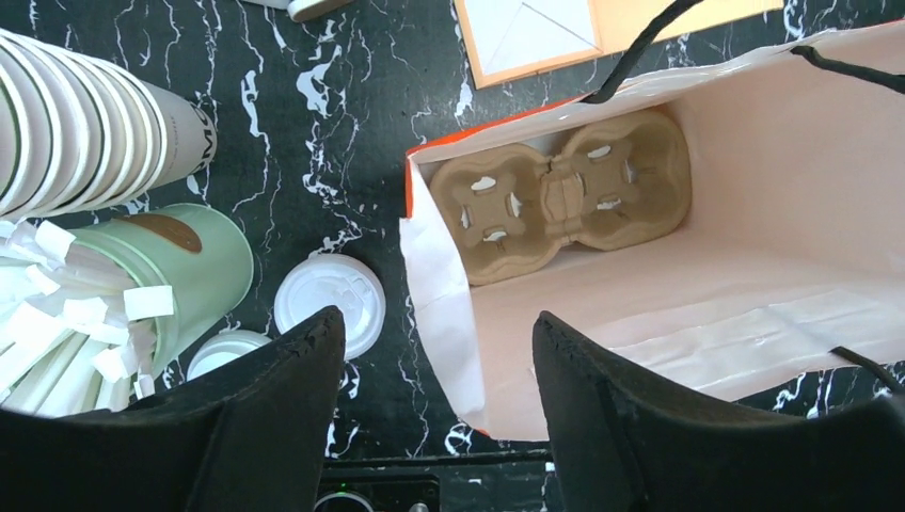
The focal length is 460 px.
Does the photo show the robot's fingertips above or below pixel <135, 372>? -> Above
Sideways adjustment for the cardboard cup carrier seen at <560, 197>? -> Right by 9.6 centimeters
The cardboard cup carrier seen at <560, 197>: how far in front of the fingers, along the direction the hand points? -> 19.5 centimeters
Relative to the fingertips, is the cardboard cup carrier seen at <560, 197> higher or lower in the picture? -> Higher
